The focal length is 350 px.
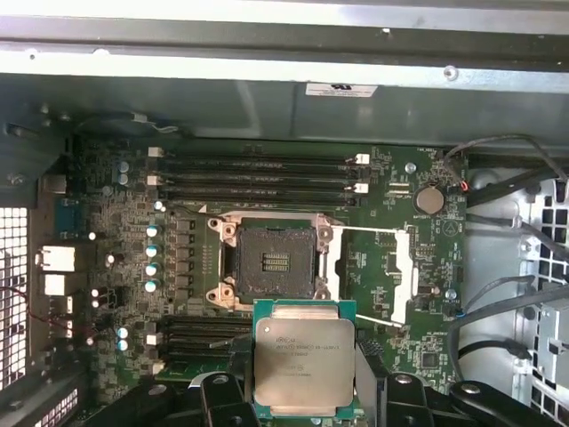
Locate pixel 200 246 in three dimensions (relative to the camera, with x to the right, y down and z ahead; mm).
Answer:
(-64, 22, 268)

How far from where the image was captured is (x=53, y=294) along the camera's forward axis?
0.241 meters

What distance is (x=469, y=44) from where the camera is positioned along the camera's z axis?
11.5 cm

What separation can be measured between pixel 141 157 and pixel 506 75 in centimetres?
23.6

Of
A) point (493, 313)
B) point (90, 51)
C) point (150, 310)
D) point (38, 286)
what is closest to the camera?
point (90, 51)

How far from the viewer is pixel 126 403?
93 millimetres

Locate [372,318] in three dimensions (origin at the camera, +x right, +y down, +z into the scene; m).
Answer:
(0.068, 0.077, 0.269)

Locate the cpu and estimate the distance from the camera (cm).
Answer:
[304, 360], 14.5 cm

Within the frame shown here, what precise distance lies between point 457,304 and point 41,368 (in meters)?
0.306

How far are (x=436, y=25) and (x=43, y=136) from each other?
0.211 meters

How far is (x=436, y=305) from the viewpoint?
0.270 meters

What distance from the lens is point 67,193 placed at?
26.2cm

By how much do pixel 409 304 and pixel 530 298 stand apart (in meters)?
0.085

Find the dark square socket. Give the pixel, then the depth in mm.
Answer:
(274, 261), 264 mm

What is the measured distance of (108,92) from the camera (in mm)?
175

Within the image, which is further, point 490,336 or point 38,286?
point 490,336

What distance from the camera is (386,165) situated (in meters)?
0.267

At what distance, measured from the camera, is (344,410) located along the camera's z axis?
14.8 centimetres

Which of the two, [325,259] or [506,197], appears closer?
[325,259]
